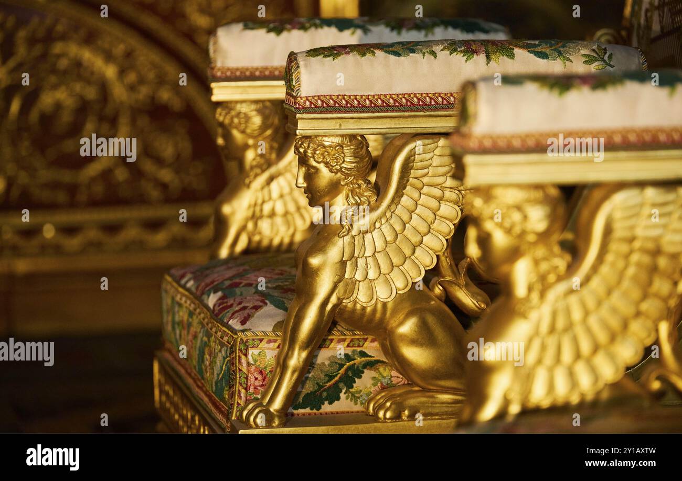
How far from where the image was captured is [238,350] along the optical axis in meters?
4.38

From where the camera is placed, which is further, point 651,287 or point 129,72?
point 129,72

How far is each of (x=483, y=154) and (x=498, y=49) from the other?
3.72 feet

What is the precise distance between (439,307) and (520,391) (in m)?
1.19

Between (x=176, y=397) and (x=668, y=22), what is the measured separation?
5.02 ft

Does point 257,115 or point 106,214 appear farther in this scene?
point 106,214

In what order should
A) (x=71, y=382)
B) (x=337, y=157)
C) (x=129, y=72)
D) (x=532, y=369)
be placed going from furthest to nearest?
1. (x=129, y=72)
2. (x=71, y=382)
3. (x=337, y=157)
4. (x=532, y=369)

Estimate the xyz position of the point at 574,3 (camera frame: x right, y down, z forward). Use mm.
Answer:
(724, -736, 6965)

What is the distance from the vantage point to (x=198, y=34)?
31.8ft

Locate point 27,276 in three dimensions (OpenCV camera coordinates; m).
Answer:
(-1.32, 0.15, 9.48)

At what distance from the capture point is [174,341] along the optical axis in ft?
18.8

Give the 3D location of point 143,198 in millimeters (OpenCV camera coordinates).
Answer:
(-856, -183, 9742)

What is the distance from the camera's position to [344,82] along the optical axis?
3.96 metres

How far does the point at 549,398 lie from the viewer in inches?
124

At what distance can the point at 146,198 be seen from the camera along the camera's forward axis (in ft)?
32.0

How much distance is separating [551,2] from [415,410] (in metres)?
3.12

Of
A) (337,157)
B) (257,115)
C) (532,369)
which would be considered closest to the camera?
(532,369)

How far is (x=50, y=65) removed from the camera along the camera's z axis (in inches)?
372

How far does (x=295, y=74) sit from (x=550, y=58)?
475mm

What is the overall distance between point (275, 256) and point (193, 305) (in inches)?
20.6

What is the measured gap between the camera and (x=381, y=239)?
13.8ft

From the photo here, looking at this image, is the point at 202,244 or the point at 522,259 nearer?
the point at 522,259

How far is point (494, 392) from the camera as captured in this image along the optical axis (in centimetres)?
313
